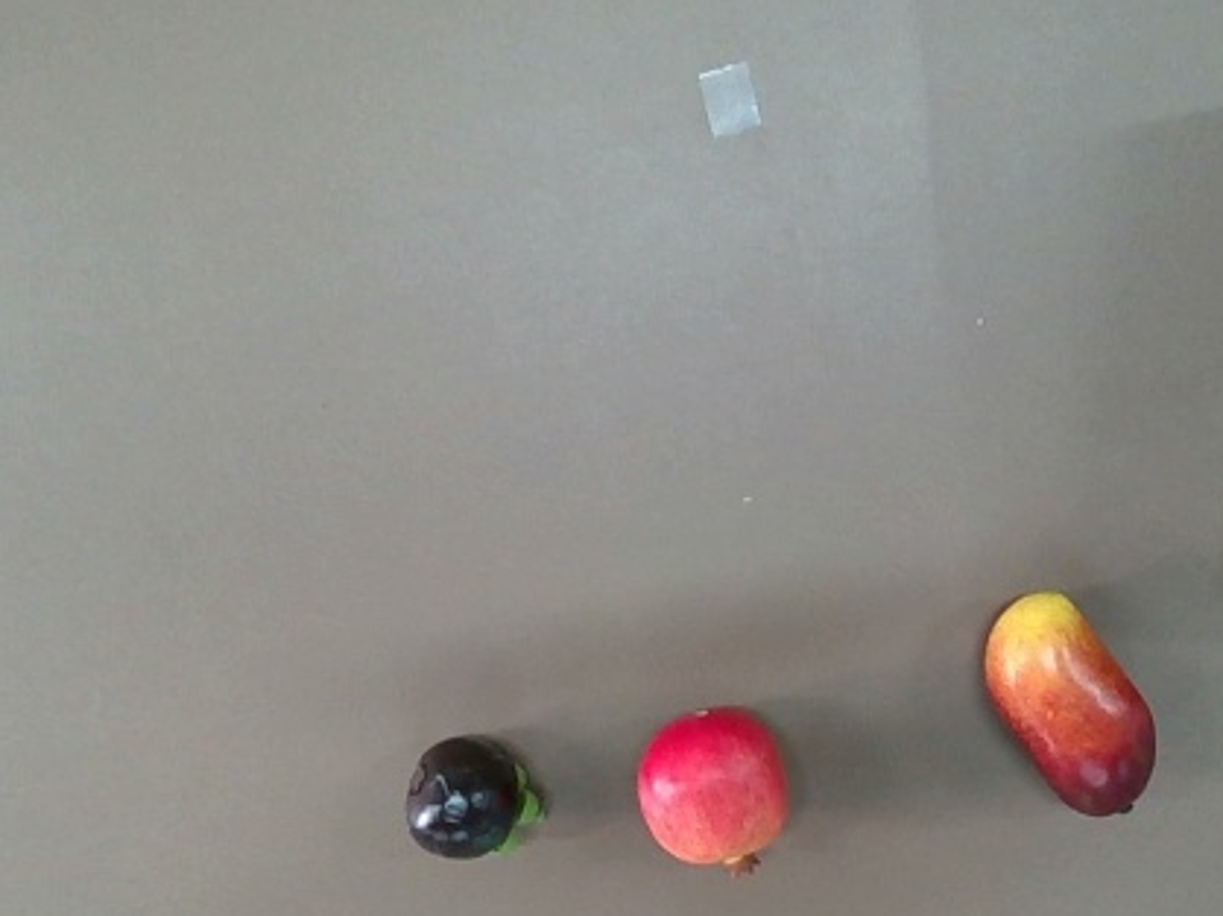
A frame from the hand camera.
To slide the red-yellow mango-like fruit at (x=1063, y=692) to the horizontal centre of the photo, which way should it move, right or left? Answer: Left
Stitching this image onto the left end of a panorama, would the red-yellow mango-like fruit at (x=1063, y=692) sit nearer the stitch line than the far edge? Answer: Yes
